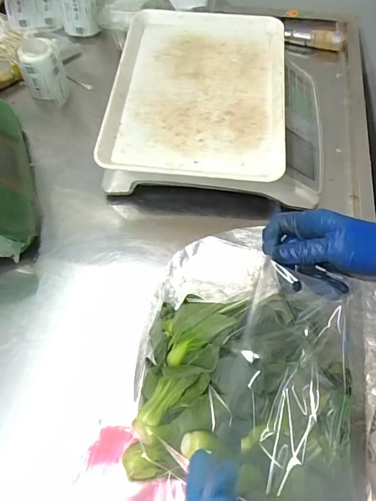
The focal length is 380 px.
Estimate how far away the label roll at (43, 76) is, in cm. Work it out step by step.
Edges: (36, 37), (57, 106)
Actual size ≈ 10.8 cm
Apparent size = sqrt((57 - 36)^2 + (106 - 37)^2) = 72 px
Depth = focal length * actual size / apparent size = 380 * 10.8 / 72 = 57.0 cm
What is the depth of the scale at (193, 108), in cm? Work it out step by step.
Edges: (97, 135), (321, 135)
Actual size ≈ 29.0 cm
Apparent size = 321 - 97 = 224 px
Depth = focal length * actual size / apparent size = 380 * 29.0 / 224 = 49.2 cm
